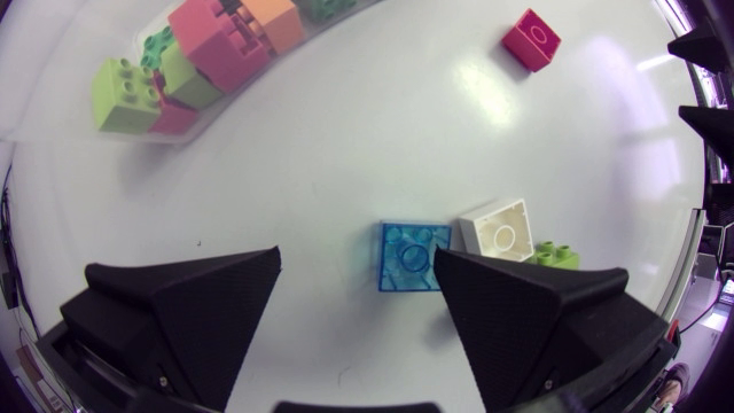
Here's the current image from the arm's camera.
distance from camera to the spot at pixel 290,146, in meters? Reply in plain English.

The spot at pixel 290,146 appears at a camera distance of 0.134 m.

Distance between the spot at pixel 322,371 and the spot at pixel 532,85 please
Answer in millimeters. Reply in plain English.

Going straight from the spot at pixel 322,371 to the spot at pixel 532,85 covers 229 mm.

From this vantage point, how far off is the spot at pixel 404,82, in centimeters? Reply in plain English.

The spot at pixel 404,82 has a depth from the camera of 13.4 cm.

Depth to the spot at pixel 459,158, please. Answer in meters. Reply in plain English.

Relative to the camera, the spot at pixel 459,158 sits at a depth of 0.134 m.

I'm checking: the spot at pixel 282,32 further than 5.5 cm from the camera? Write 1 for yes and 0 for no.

1

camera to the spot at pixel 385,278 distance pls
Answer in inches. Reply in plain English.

The distance from the camera to the spot at pixel 385,278 is 4.8 in.

